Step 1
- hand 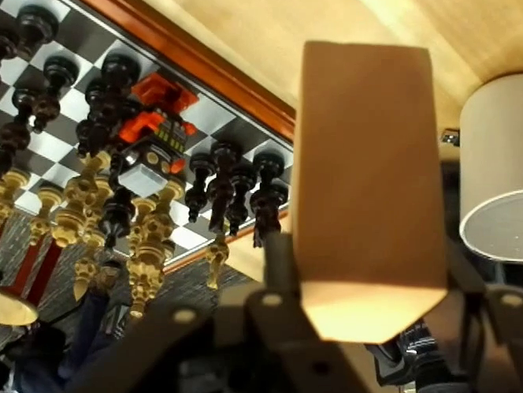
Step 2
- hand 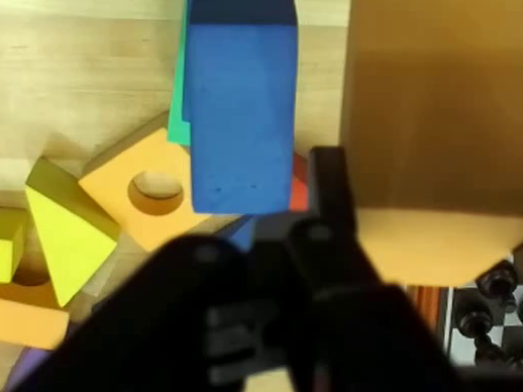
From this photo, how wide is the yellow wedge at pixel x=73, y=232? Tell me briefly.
Around 1.9 inches across.

